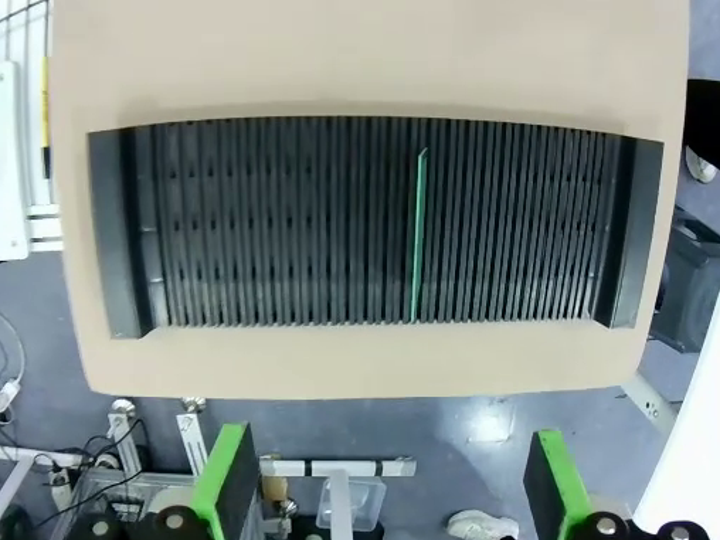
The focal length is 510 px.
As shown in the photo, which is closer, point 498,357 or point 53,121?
point 53,121

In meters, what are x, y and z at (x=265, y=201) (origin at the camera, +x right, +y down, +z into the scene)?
(-0.077, -0.056, 0.407)

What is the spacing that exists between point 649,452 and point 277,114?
207.1 centimetres

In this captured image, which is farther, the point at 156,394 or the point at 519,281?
the point at 156,394

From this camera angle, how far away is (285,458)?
1636mm

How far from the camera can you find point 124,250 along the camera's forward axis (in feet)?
1.26

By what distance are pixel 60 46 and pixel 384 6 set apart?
287 mm

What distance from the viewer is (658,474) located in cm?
59.7

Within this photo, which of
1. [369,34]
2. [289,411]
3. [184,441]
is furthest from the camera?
[289,411]

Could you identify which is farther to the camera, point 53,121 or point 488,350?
point 488,350

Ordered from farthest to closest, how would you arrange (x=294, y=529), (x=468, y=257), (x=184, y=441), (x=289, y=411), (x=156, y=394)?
(x=294, y=529)
(x=289, y=411)
(x=184, y=441)
(x=156, y=394)
(x=468, y=257)

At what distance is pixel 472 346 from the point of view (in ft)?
1.59

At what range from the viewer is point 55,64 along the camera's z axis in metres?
0.37

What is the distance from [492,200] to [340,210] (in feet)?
0.42

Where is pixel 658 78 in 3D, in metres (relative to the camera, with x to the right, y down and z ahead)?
(0.284, -0.189, 0.406)

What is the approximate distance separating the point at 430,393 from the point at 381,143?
0.25 meters

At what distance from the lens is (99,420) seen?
1521 millimetres

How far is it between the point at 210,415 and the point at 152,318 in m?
1.25

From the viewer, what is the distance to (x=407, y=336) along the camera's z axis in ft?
1.56

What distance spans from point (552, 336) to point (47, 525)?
217.6cm

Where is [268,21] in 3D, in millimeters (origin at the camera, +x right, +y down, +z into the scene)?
(-76, -204, 378)

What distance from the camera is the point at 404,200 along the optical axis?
0.42 m

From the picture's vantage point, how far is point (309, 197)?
1.342 feet
